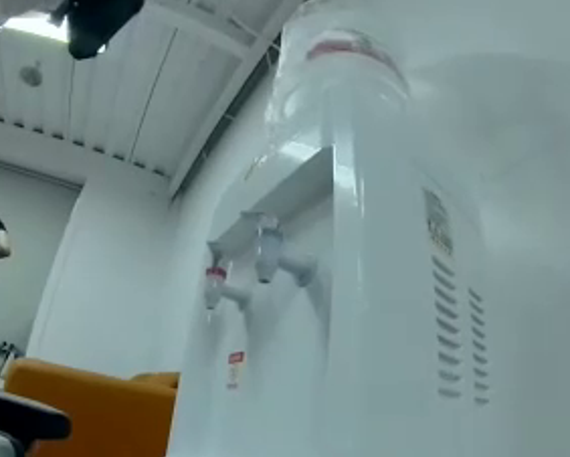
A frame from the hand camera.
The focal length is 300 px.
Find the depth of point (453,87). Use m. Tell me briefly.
The z-distance from the camera to point (453,87) is 0.729 m.
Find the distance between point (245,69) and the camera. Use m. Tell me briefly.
The estimated depth of point (245,69) from the camera is 2.234 m.
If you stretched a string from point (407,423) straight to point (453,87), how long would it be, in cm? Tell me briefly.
Straight-line distance, point (407,423) to point (453,87): 80.4 cm.
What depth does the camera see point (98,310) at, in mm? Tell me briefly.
Point (98,310) appears at a camera distance of 2483 mm.
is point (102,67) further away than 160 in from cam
no
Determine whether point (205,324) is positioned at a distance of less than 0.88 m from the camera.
yes
